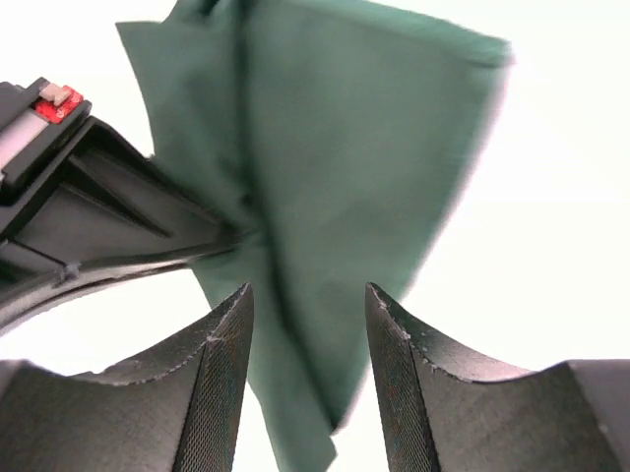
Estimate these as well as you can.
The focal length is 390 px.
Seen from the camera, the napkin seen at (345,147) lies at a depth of 16.4 cm.
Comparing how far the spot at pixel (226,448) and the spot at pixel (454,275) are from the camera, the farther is the spot at pixel (454,275).
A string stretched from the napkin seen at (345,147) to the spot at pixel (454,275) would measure 6.9 cm.
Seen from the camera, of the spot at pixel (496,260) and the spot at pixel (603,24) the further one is the spot at pixel (496,260).
